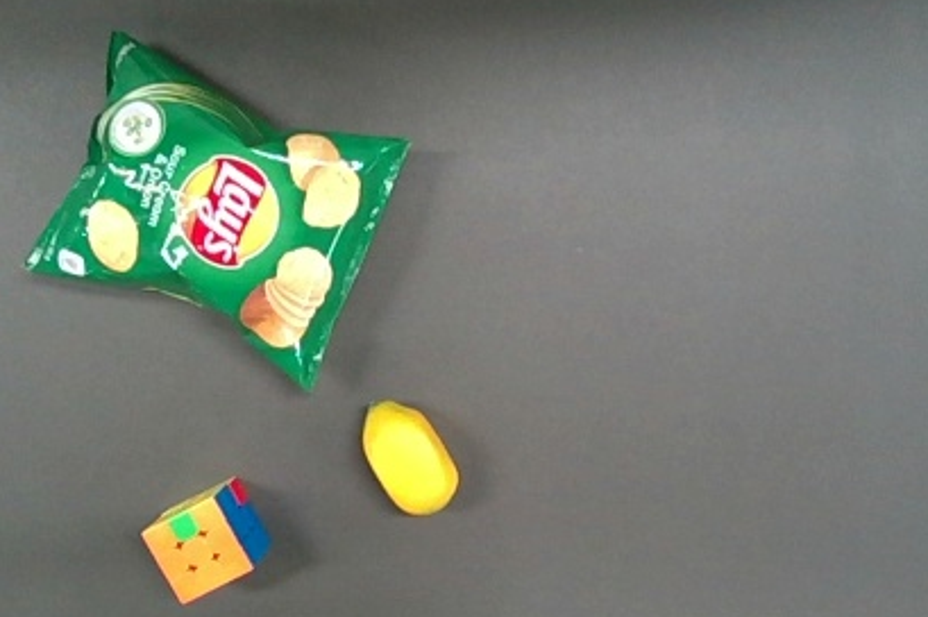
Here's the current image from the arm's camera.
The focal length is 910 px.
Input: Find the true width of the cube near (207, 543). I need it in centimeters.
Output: About 6.9 cm
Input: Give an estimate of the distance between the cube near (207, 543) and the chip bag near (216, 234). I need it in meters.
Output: About 0.191 m
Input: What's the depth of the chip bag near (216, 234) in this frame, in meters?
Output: About 0.527 m
